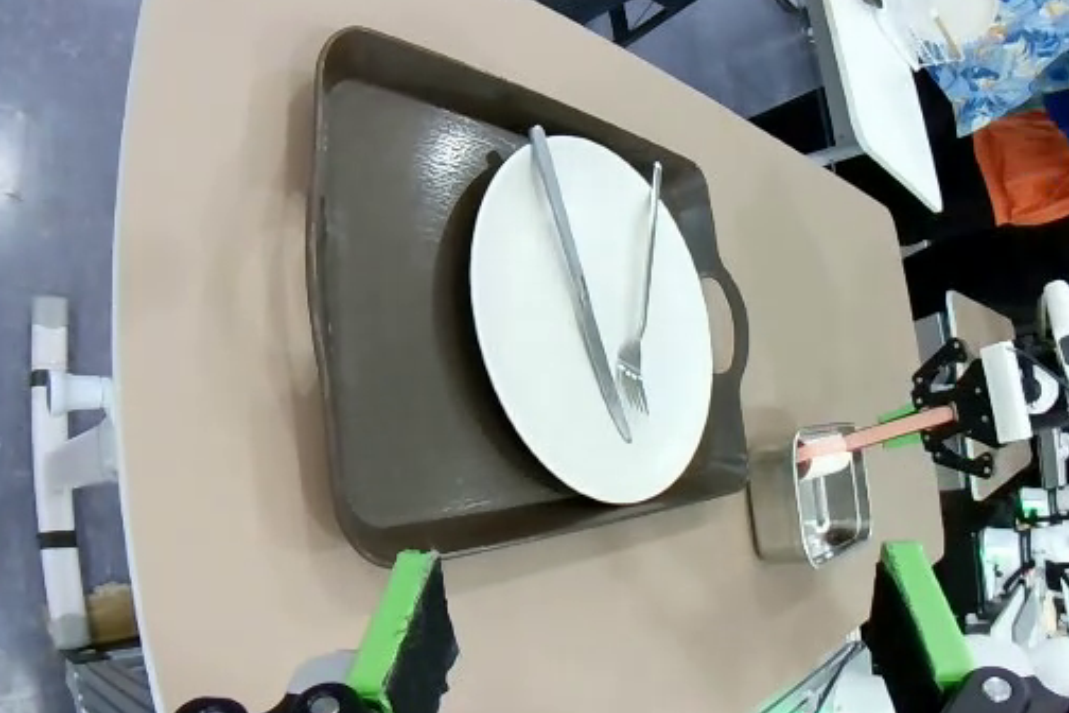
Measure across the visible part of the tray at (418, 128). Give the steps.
Real span ~ 28.1 cm
Opposite edges: (498, 80), (555, 532)
Apparent span = sqrt((555 - 498)**2 + (532 - 80)**2) = 456 px
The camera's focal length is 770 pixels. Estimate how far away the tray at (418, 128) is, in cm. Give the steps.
Distance from the camera = focal length * real span / apparent span = 770 * 28.1 / 456 = 47.4 cm
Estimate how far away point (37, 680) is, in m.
0.786
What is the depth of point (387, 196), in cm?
41.1
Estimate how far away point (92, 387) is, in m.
0.936
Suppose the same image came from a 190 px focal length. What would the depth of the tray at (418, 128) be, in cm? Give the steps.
Distance from the camera = focal length * real span / apparent span = 190 * 28.1 / 456 = 11.7 cm
